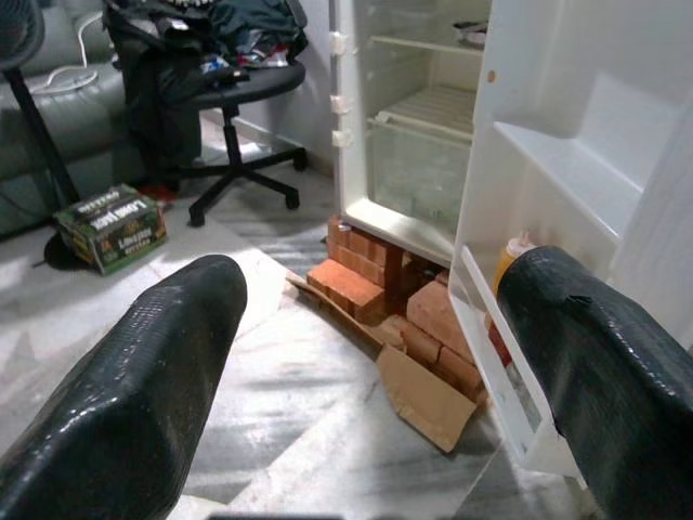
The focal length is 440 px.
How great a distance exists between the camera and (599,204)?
41.0 centimetres

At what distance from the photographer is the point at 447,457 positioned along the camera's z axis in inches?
33.28

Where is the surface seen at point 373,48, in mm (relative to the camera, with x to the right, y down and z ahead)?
(48, -440, 913)

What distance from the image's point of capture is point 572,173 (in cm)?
45.7

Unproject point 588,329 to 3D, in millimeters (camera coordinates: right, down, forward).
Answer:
(38, 11, 70)

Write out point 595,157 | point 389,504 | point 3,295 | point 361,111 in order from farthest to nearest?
point 3,295, point 361,111, point 389,504, point 595,157

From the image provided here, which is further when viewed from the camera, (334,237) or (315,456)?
(334,237)

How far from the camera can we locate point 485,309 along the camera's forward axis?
68.7 cm

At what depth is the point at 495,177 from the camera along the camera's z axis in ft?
2.052

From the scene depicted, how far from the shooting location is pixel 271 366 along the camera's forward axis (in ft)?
3.310

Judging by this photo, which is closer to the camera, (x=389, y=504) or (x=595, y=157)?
(x=595, y=157)

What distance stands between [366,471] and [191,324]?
849mm

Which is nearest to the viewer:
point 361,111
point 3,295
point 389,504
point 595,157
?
point 595,157

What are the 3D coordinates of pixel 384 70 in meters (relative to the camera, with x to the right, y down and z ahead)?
(0.077, -0.415, 0.966)

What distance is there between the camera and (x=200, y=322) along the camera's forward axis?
75 mm

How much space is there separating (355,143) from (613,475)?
0.979 m

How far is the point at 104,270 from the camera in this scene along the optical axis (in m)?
1.277

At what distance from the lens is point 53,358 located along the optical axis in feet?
3.472

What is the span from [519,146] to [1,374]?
120.4 cm

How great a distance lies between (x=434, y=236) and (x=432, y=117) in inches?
10.16

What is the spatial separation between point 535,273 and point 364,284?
3.384 ft

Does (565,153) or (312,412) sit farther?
(312,412)

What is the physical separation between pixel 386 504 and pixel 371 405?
0.649 feet
